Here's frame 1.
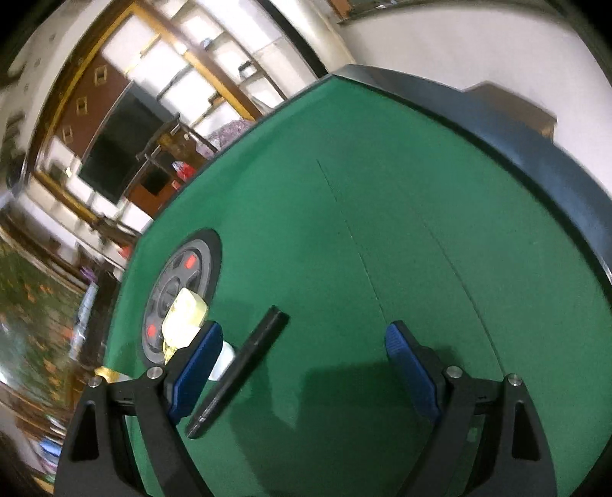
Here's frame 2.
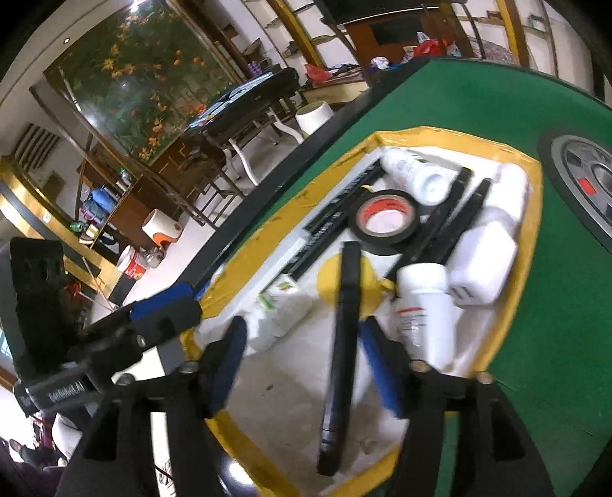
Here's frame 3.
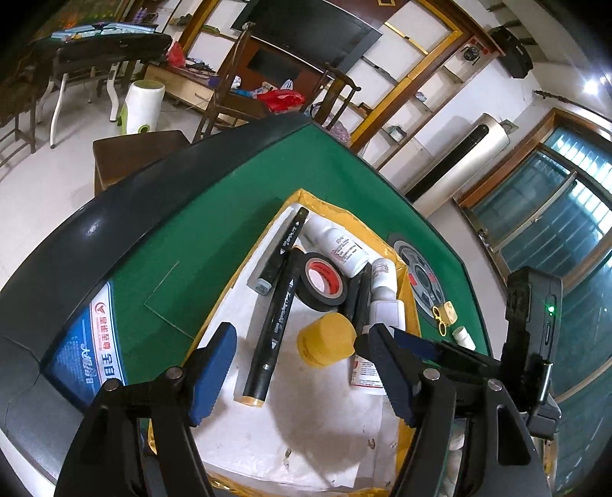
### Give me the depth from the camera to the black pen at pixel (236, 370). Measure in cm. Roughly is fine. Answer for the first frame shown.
15

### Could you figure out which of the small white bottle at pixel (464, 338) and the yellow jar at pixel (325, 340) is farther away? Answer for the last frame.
small white bottle

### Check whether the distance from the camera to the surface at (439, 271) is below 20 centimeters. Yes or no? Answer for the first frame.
Yes.

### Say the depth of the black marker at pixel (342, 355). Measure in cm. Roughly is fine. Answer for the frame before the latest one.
11

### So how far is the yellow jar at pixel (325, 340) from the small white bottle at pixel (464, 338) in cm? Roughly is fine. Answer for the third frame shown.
38

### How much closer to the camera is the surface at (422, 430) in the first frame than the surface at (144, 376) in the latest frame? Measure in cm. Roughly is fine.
3

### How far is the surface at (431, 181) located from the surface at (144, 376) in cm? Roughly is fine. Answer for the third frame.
223

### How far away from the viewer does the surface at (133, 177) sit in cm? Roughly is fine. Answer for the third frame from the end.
182

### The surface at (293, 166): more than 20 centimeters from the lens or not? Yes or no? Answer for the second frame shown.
Yes.

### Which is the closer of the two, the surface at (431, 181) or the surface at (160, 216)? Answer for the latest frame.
surface at (160, 216)

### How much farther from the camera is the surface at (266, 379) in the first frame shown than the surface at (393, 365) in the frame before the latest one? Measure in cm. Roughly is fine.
7

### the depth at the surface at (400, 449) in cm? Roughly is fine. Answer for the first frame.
8

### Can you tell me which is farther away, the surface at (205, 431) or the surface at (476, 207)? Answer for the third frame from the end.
surface at (205, 431)

